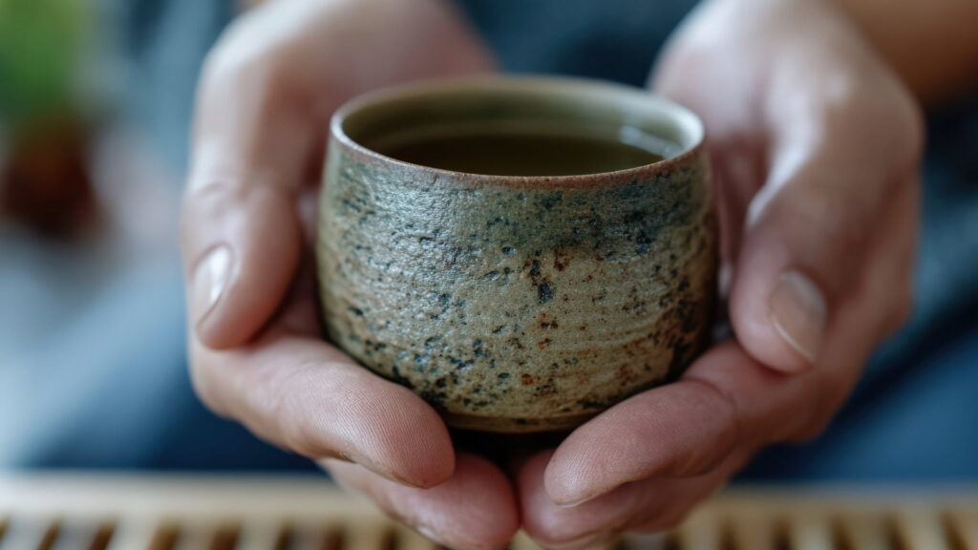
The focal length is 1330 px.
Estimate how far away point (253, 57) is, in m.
0.349
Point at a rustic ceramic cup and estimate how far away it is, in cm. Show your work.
Location: (517, 257)
Opposite edges: (320, 239), (713, 271)
Apparent span = sqrt((713 - 320)**2 + (271 - 239)**2) = 394 px
Actual span ~ 7.7 cm
Depth = focal length * actual span / apparent span = 1330 * 7.7 / 394 = 26.0 cm
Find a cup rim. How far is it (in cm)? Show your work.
Location: (526, 83)
Opposite edges: (332, 116), (702, 130)
Apparent span = sqrt((702 - 332)**2 + (130 - 116)**2) = 370 px
Actual span ~ 8.3 cm
Depth = focal length * actual span / apparent span = 1330 * 8.3 / 370 = 29.8 cm
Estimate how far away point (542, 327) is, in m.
0.255
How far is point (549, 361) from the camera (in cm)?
25.8
